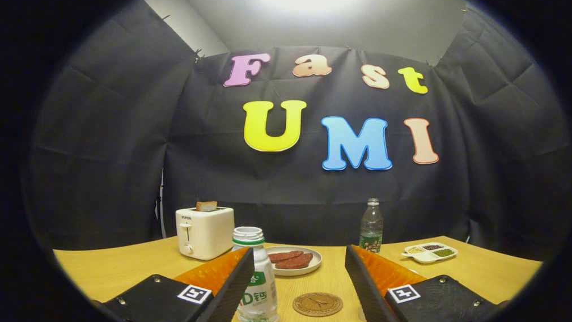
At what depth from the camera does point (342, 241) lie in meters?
0.71

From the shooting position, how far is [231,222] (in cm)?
56.2

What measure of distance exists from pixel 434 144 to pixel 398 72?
558mm

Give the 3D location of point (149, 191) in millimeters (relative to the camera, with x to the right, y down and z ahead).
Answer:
(-717, 157, 768)

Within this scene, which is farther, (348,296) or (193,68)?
(193,68)

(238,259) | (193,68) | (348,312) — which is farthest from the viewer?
(193,68)

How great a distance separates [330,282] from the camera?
1.002 feet

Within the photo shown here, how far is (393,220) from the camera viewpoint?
69.7 cm

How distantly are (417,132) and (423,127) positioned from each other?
65 mm

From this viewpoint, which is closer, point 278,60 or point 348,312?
point 348,312

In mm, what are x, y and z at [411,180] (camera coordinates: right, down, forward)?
(584, 94, 725)

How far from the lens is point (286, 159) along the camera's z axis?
2.690 feet

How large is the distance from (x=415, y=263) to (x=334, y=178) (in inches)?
20.28

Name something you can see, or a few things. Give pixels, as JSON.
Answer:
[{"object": "wooden counter", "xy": [480, 274]}, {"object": "clear plastic bottle", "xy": [260, 299]}]

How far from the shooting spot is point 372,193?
74.0cm

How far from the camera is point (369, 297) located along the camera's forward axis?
66 mm

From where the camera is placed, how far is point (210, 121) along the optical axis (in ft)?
2.93

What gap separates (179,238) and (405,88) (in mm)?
1302
